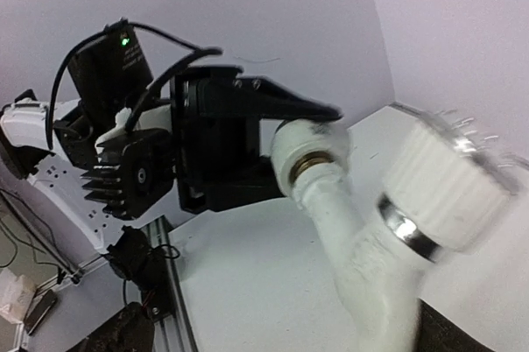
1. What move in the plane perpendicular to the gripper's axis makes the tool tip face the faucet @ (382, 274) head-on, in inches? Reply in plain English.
1.2 in to the right and 0.9 in up, then it's aligned.
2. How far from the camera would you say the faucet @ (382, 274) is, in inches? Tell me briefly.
3.3 in or so.
